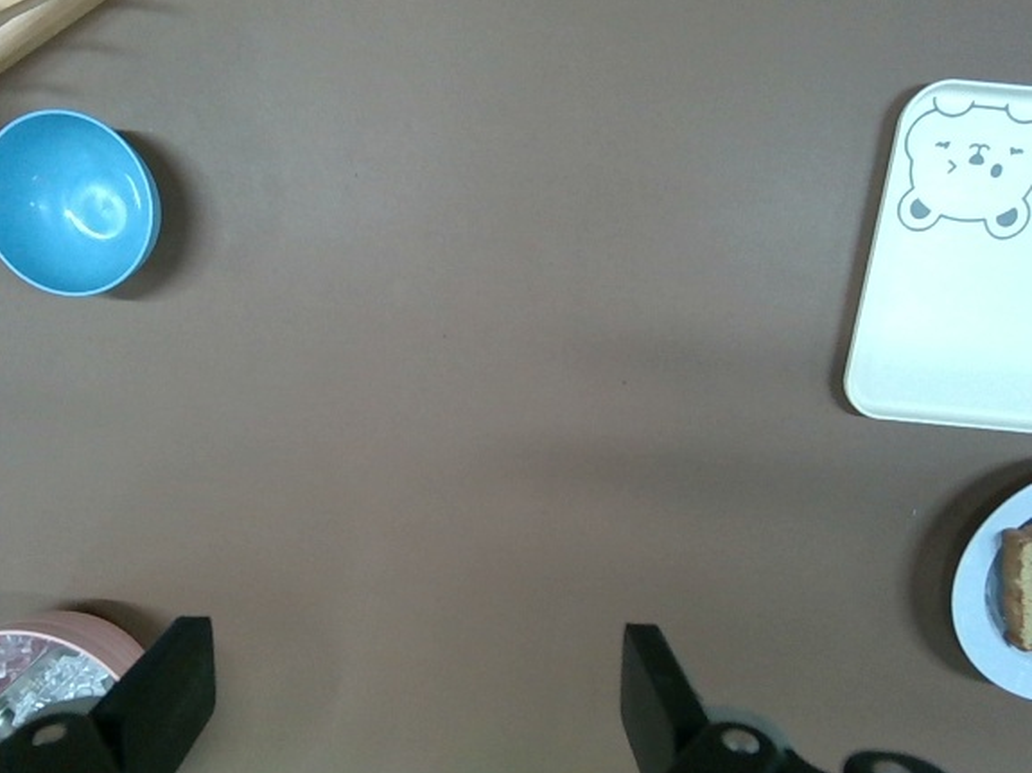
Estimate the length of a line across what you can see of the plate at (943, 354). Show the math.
Actual span ≈ 27.1 cm
Opposite edges: (938, 83), (938, 422)
Span in pixels = 422 - 83 = 339 px
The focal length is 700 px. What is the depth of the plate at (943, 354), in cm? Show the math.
Distance from the camera = focal length * actual span / span in pixels = 700 * 27.1 / 339 = 56.0 cm
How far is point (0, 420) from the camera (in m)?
0.611
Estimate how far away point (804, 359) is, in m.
0.581
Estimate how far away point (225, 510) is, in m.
0.622
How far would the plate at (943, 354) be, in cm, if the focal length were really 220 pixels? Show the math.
Distance from the camera = focal length * actual span / span in pixels = 220 * 27.1 / 339 = 17.6 cm
